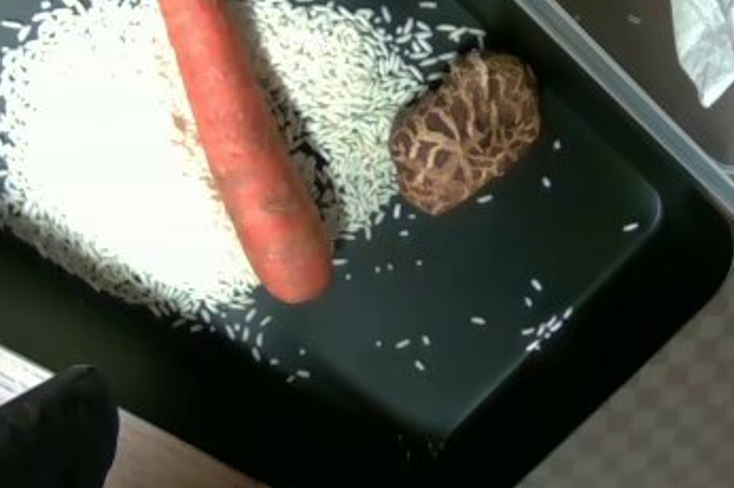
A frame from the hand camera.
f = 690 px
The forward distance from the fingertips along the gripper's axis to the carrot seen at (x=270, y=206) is 0.127 m.
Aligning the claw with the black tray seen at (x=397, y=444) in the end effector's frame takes 0.019 m left and 0.179 m down.
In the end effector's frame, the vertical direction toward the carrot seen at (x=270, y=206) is down.
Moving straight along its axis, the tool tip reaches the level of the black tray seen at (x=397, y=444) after 0.149 m.
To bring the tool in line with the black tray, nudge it left.
